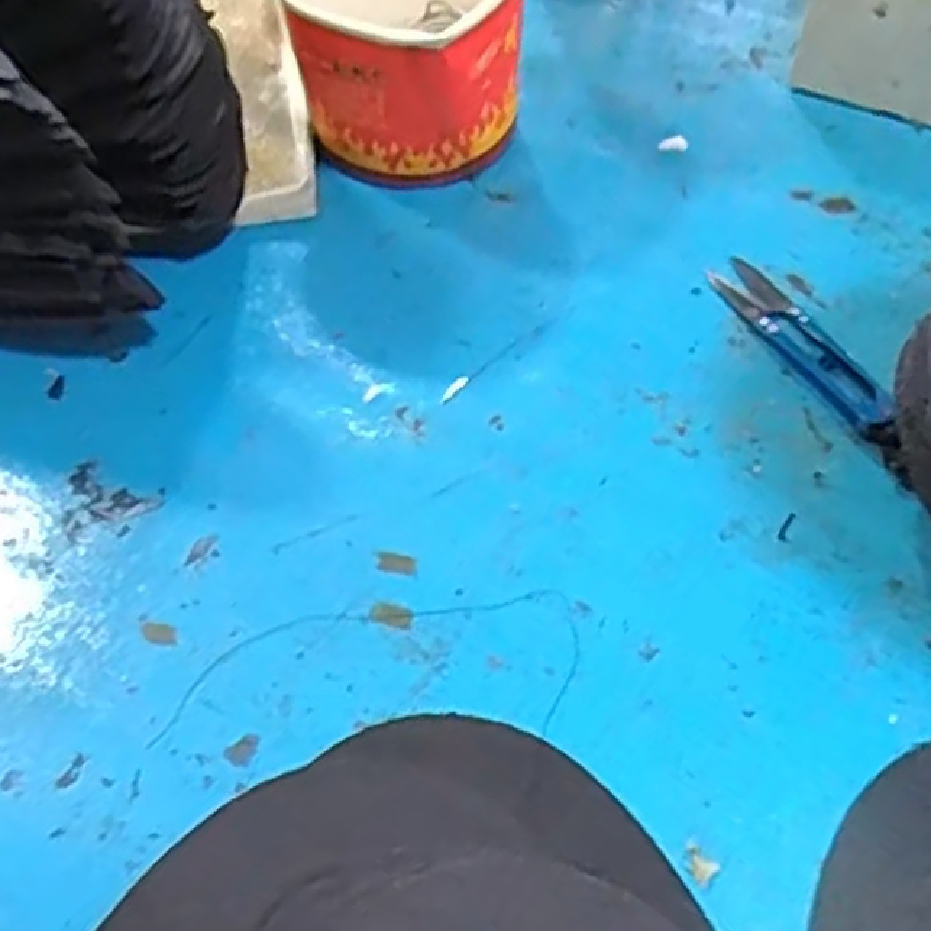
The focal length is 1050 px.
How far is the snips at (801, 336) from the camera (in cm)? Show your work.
Edges: (713, 273), (878, 431)
Physical size ≈ 9.2 cm
Apparent size = sqrt((878 - 713)^2 + (431 - 273)^2) = 228 px
Distance = focal length * physical size / apparent size = 1050 * 9.2 / 228 = 42.4 cm
